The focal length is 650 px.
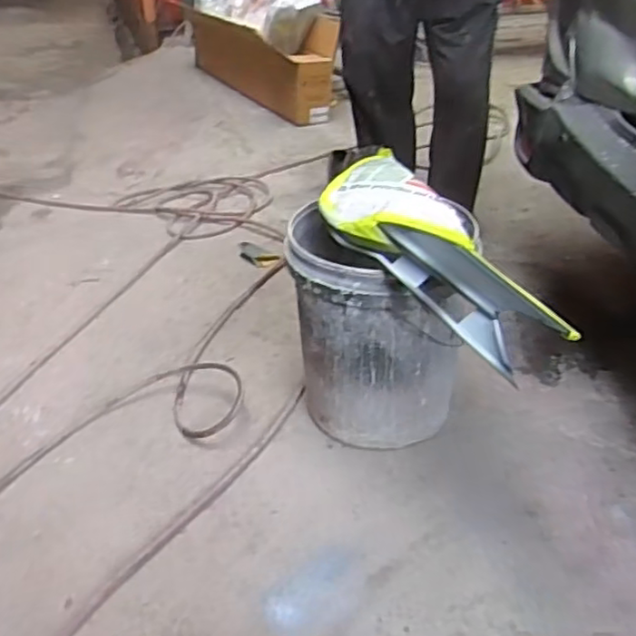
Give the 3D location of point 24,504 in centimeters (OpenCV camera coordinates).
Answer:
(-50.3, 31.9, 111.9)

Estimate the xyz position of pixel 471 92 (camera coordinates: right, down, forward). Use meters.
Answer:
(0.344, -0.508, 1.468)

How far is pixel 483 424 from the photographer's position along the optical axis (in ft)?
3.840

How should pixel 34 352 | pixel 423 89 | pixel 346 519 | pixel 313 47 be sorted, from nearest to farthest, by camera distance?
1. pixel 346 519
2. pixel 34 352
3. pixel 423 89
4. pixel 313 47

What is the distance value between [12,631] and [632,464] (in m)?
1.031

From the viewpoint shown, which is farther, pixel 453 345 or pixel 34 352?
pixel 34 352

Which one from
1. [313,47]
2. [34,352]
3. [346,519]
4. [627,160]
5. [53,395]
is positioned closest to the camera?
[627,160]

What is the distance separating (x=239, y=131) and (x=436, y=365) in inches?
71.65

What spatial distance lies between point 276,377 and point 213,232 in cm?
69.3

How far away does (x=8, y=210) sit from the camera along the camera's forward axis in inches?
91.47

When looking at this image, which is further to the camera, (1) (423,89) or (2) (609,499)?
(1) (423,89)

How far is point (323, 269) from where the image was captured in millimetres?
957

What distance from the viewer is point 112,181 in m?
2.403

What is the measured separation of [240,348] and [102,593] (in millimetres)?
588

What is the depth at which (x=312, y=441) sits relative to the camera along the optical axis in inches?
46.07

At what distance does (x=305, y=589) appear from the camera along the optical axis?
946 millimetres

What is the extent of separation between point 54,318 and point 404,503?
1.003 m

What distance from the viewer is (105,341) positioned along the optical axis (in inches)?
58.24

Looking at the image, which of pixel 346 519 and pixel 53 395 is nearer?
pixel 346 519

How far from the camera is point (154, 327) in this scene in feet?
4.984

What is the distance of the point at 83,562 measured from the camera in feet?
3.329

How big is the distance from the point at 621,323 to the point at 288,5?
6.191 ft

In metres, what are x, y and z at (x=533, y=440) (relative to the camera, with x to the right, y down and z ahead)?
(0.383, 0.218, 1.186)
